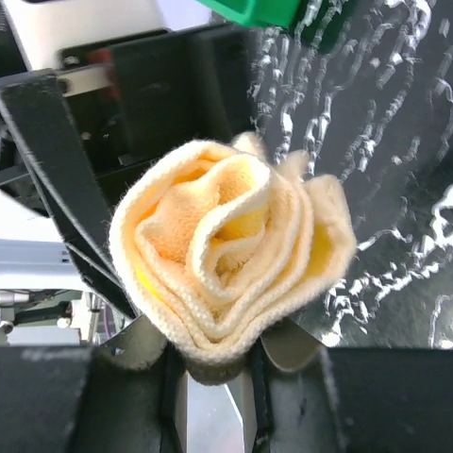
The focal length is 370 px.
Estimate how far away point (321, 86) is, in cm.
37.0
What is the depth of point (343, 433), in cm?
3.0
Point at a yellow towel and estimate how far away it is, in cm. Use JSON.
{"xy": [226, 243], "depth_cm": 10.1}
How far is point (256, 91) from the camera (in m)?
0.483
